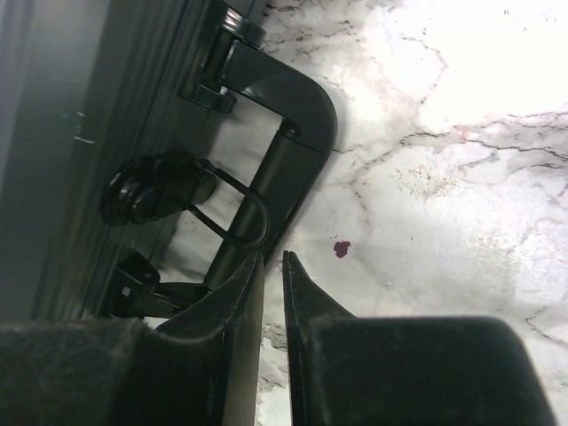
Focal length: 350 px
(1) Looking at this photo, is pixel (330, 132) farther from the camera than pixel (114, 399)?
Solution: Yes.
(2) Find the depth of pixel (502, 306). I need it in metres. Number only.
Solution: 0.158
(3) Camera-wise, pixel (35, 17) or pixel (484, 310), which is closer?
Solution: pixel (35, 17)
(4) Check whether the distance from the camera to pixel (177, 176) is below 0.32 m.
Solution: Yes.
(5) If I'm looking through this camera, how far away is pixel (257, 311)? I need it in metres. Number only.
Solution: 0.132
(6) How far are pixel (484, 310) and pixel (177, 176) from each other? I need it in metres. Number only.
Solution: 0.153
